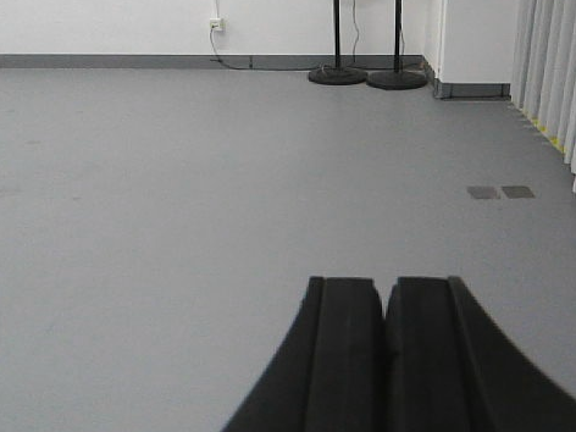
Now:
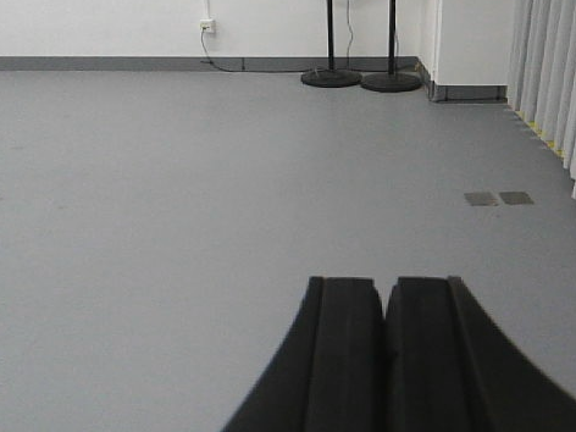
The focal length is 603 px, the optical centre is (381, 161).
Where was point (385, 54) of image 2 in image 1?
[390, 52]
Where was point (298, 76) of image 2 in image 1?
[305, 74]
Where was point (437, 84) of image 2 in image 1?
[442, 82]
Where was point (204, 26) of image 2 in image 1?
[213, 24]
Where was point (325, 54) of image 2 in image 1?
[331, 52]
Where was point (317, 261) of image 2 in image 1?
[321, 256]
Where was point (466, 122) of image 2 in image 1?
[470, 119]
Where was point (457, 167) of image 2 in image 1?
[460, 162]
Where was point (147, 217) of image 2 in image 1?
[158, 209]
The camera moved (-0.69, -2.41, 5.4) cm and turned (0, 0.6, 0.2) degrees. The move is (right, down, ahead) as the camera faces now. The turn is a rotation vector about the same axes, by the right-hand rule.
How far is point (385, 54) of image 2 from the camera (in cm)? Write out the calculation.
In image 1: (390, 52)
Lens distortion: small
With the camera's turn undone = (390, 52) rotated by (0, -0.6, -0.2) degrees = (383, 52)
Shift in x = 383 - 385 = -2 px, too small to triangulate
Depth by eye: about 404.6 cm
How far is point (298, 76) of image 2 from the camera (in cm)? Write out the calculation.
In image 1: (305, 74)
Lens distortion: small
With the camera's turn undone = (305, 74) rotated by (0, -0.6, -0.2) degrees = (298, 74)
Shift in y = 74 - 76 = -2 px, too small to triangulate
Depth by eye: about 397.6 cm
